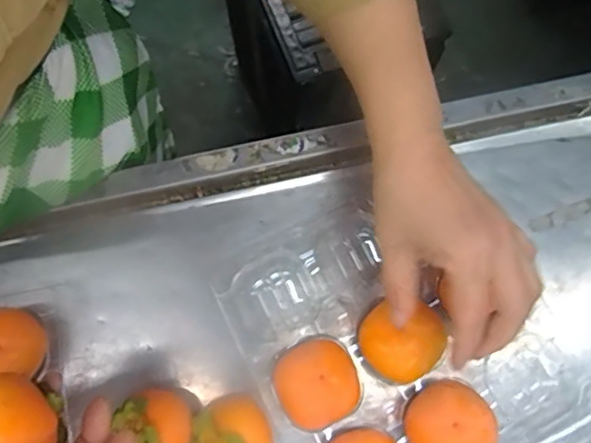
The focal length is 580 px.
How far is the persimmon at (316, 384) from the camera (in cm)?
39.2
